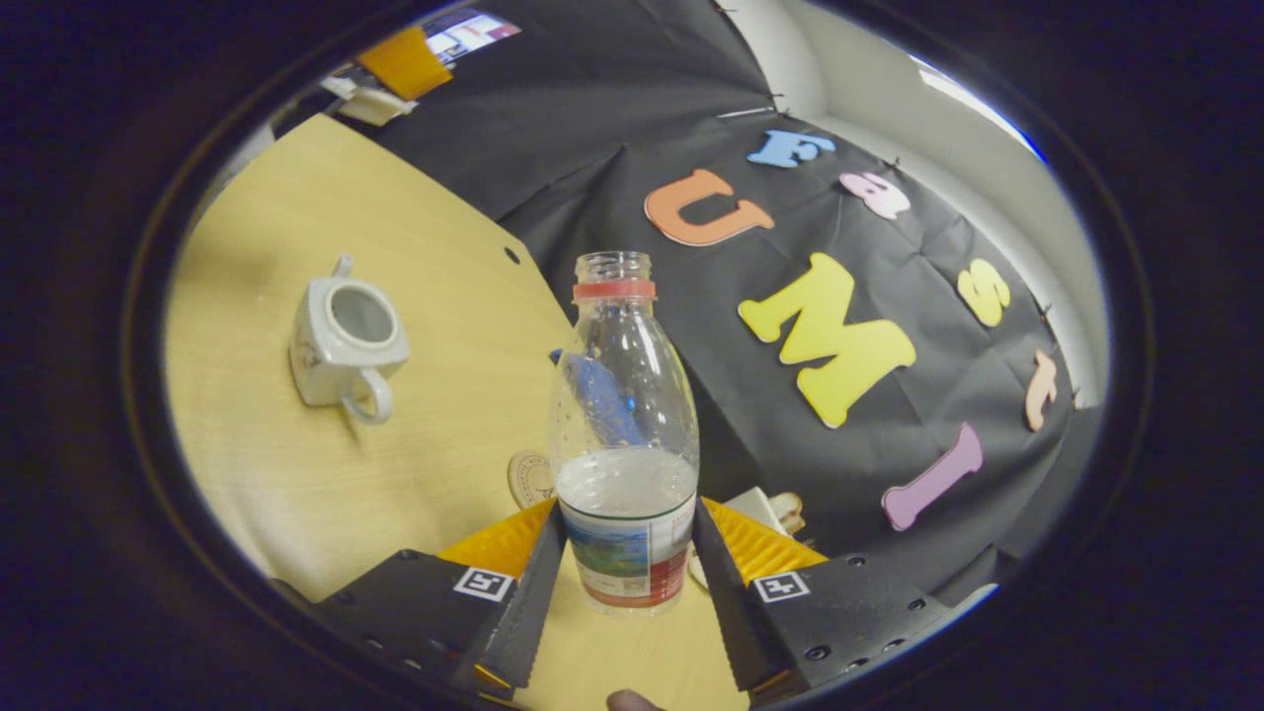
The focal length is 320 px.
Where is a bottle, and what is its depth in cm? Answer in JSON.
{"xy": [625, 416], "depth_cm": 10.3}
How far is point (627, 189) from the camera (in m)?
0.90
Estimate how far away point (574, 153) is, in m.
0.93
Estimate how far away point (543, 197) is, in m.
1.02
